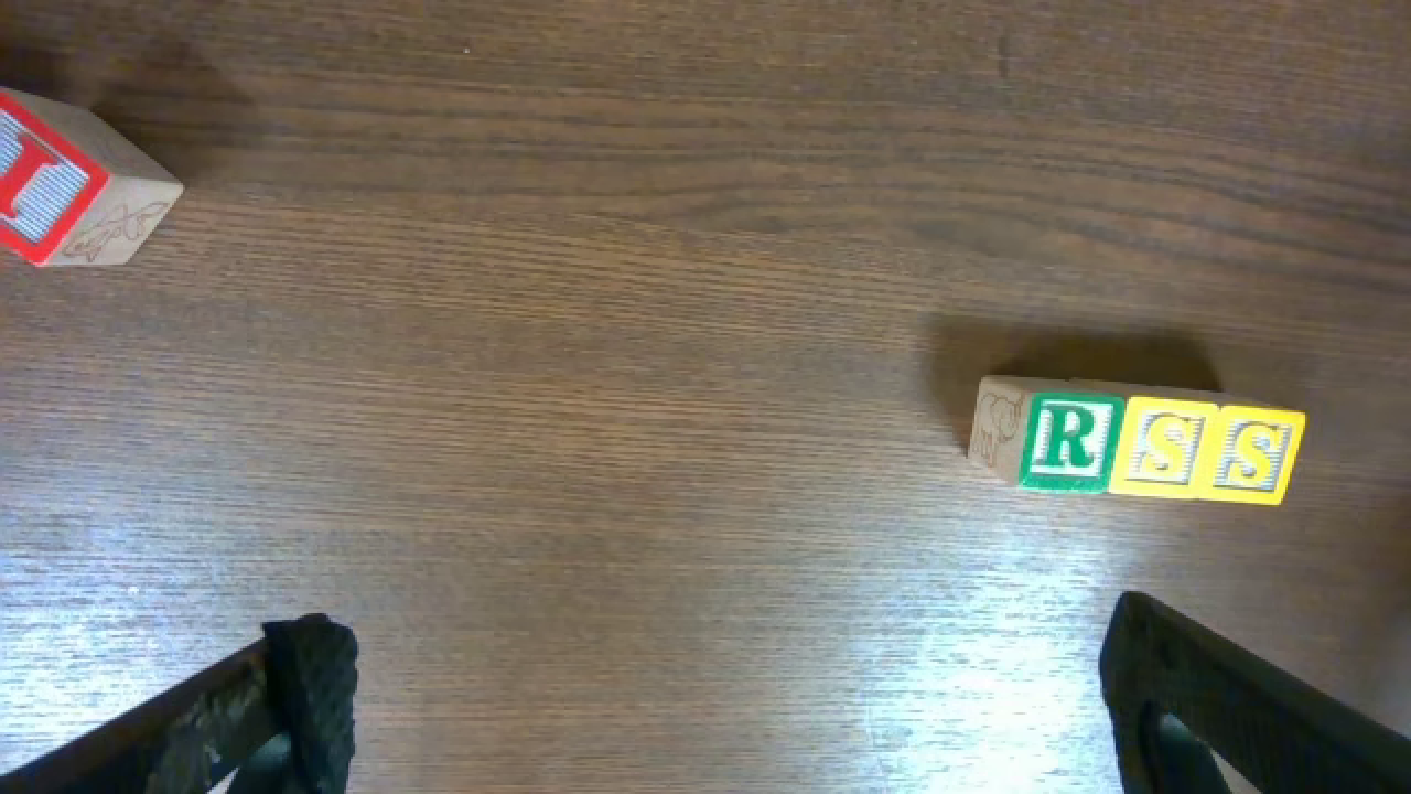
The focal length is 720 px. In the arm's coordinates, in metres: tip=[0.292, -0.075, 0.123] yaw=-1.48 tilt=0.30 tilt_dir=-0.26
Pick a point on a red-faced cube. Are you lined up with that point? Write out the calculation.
Red-faced cube: at (91, 195)
Where the gripper would land: (658, 432)
Gap right in the picture ≈ -0.136 m
Gap up in the picture ≈ 0.067 m
Picture right, in the arm's axes = (cos(yaw), sin(yaw)) = (cos(-1.48), sin(-1.48)) = (0.091, -0.996)
Picture up, in the arm's axes = (-sin(yaw), cos(yaw)) = (0.996, 0.091)
Move = gap right × picture right + gap up × picture up = -0.136 × (0.091, -0.996) + 0.067 × (0.996, 0.091) = (0.054, 0.142) m
Target = tip + move = (0.292, -0.075) + (0.054, 0.142) = (0.346, 0.067) m
Distance to move = √(0.054² + 0.142²) = 0.152 m
Lined up (within 0.02 m)? 0.152 ≥ 0.02, so no
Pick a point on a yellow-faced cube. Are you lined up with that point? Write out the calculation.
Yellow-faced cube: at (1169, 426)
Where the gripper would land: (658, 432)
Gap right in the picture ≈ 0.151 m
Gap up in the picture ≈ 0.006 m
Picture right, in the arm's axes = (cos(yaw), sin(yaw)) = (cos(-1.48), sin(-1.48)) = (0.091, -0.996)
Picture up, in the arm's axes = (-sin(yaw), cos(yaw)) = (0.996, 0.091)
Move = gap right × picture right + gap up × picture up = 0.151 × (0.091, -0.996) + 0.006 × (0.996, 0.091) = (0.020, -0.150) m
Target = tip + move = (0.292, -0.075) + (0.020, -0.150) = (0.312, -0.225) m
Distance to move = √(0.020² + (-0.150)²) = 0.151 m
Lined up (within 0.02 m)? 0.151 ≥ 0.02, so no
